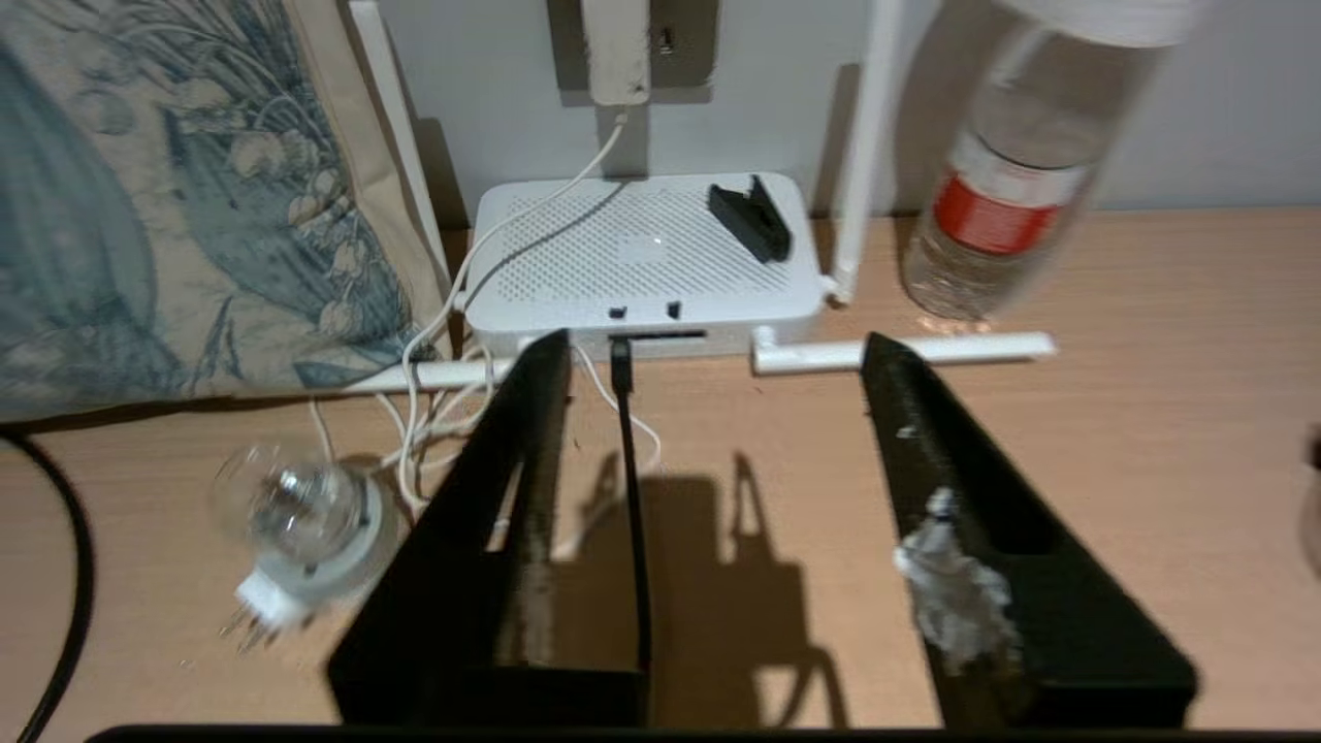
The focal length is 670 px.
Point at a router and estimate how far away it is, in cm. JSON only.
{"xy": [621, 261], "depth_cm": 37.9}
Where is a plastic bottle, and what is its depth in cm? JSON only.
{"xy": [1085, 47], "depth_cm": 25.9}
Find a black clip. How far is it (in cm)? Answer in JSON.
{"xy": [745, 213], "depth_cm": 38.2}
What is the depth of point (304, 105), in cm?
25.3
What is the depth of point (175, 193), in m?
0.259
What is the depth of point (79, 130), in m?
0.237
